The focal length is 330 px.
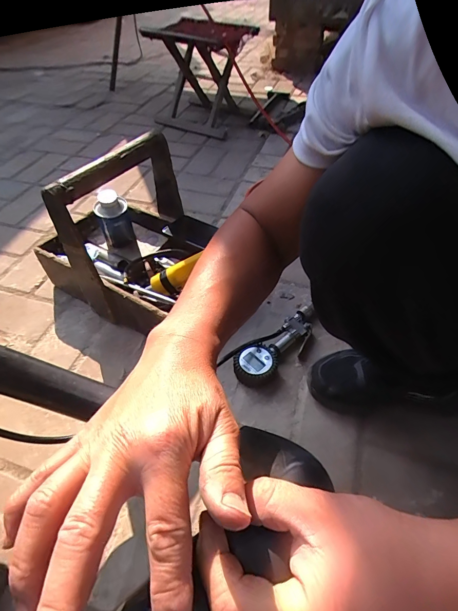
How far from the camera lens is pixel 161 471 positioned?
0.534ft

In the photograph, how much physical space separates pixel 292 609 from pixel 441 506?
0.42m

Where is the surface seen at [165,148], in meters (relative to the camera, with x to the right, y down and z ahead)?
(-0.115, -0.283, 0.604)

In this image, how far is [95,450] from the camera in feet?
0.58

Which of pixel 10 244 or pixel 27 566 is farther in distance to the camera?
pixel 10 244

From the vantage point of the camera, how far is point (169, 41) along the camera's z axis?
4.172ft

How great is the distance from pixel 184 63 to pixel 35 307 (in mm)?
1200

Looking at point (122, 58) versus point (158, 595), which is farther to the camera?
point (122, 58)

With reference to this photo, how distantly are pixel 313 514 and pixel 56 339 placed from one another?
1.976ft

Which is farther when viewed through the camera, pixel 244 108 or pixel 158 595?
pixel 244 108

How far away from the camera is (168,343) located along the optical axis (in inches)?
9.28

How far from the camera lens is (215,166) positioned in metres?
1.08

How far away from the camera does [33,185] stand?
0.97 meters

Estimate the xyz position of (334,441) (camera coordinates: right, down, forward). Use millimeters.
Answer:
(161, 208, 512)

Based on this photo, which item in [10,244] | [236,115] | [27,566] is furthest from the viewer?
[236,115]

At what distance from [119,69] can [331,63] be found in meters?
1.75

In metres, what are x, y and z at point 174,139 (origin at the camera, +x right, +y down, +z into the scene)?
(-0.191, -0.587, 1.183)

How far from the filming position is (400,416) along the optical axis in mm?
543

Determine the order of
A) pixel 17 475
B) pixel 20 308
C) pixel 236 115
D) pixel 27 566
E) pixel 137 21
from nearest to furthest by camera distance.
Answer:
1. pixel 27 566
2. pixel 17 475
3. pixel 20 308
4. pixel 236 115
5. pixel 137 21

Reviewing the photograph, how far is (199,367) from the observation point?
8.70 inches

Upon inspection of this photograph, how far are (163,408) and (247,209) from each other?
254mm

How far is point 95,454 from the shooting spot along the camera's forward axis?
6.84 inches

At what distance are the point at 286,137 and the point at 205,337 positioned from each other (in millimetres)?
1203
